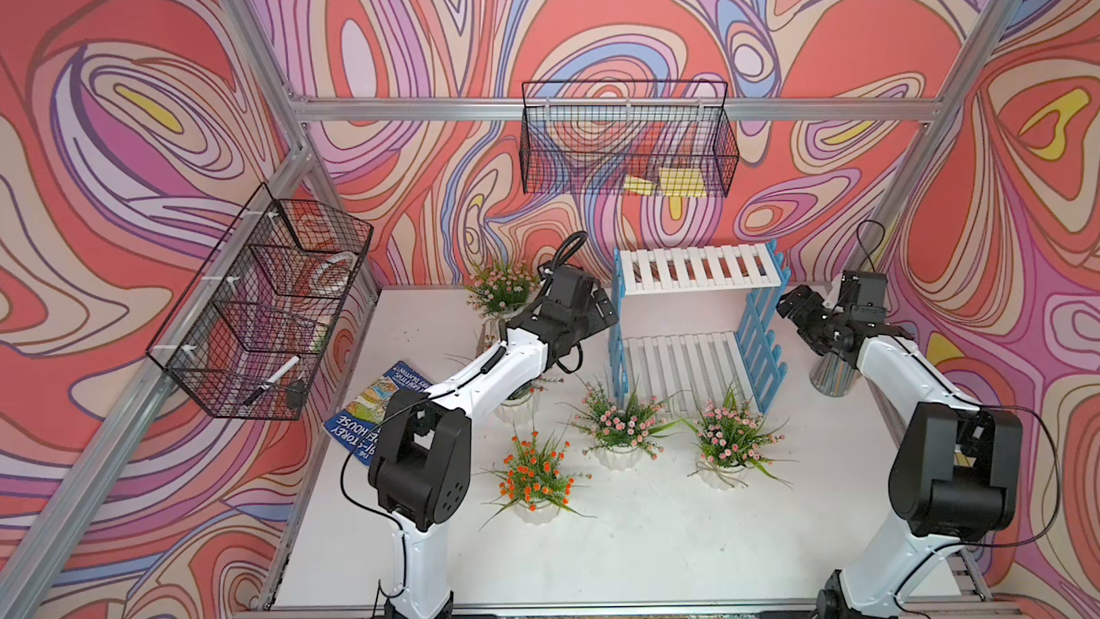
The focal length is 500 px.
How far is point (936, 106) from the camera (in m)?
0.911
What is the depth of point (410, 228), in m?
1.132
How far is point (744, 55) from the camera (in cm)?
87.5
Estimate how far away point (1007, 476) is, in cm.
48.9
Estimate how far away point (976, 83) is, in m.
0.866
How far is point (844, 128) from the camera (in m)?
0.980
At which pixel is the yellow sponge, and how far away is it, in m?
(671, 185), 0.850 m
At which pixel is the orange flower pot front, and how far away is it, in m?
(530, 484), 0.752 m
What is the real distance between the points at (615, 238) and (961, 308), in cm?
69.0
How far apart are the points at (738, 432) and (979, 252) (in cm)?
51.8
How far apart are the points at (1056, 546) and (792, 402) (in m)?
0.432
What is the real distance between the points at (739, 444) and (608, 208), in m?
0.591
